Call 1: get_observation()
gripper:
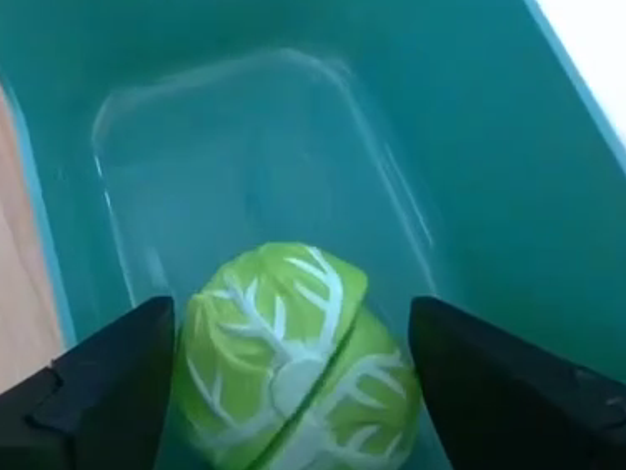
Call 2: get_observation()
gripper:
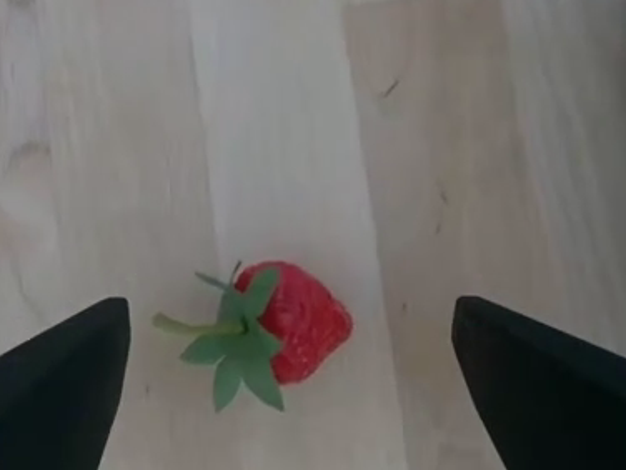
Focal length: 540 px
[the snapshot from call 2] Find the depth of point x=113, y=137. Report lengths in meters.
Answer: 0.155
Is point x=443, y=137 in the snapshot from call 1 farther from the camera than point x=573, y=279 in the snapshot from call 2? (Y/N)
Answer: N
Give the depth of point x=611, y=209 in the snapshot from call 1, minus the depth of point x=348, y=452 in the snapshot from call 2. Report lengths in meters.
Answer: -0.051
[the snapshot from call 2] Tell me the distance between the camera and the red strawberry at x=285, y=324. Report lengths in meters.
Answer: 0.128
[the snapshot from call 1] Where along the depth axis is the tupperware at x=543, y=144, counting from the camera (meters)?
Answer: 0.113
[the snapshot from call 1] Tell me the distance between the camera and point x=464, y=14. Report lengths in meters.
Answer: 0.121
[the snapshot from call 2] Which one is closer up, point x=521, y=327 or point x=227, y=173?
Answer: point x=521, y=327
